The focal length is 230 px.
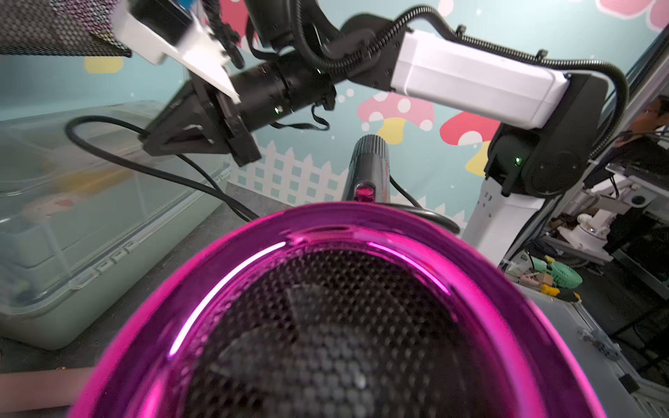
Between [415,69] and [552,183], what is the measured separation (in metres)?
0.21

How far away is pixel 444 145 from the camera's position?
61.7 cm

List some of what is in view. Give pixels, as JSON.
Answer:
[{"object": "hair dryer", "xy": [325, 325]}]

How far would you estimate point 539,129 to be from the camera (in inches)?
10.50

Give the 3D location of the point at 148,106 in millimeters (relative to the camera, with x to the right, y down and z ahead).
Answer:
(-401, -191, 494)

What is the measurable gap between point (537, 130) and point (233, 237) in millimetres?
342

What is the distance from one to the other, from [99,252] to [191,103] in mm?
251

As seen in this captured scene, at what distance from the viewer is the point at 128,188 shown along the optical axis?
1.114 ft

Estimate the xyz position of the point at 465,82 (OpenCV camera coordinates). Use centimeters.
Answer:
(13.3, -11.8, 24.4)

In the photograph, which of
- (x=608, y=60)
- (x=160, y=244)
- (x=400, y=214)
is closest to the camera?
(x=400, y=214)

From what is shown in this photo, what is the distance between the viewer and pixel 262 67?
239 millimetres

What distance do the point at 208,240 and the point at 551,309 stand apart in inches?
37.23

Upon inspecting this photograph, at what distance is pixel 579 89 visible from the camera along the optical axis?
23.1cm

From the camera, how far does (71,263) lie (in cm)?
28.1

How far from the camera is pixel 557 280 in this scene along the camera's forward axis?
791 mm

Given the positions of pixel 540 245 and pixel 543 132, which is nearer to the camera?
pixel 543 132

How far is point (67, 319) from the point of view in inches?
11.69

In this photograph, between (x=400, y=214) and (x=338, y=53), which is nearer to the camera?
(x=400, y=214)
